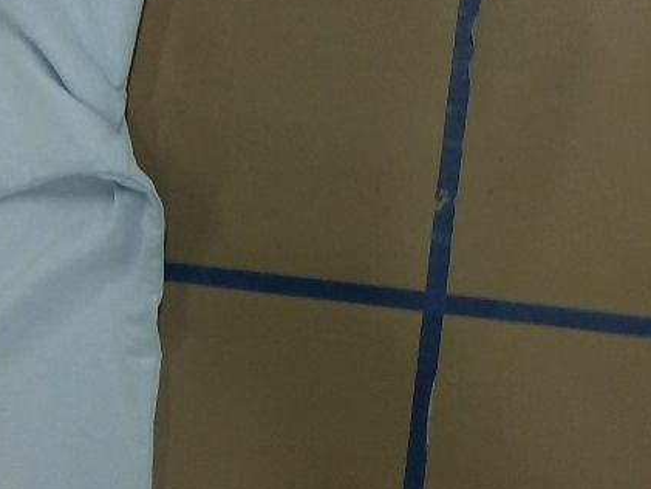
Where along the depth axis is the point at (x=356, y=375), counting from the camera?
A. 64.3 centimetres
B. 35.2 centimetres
B. 35.2 centimetres
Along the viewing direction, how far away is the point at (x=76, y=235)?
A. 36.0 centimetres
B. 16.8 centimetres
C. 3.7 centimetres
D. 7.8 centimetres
A. 36.0 centimetres
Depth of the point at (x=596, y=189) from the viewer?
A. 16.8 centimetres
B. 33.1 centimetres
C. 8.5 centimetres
B. 33.1 centimetres
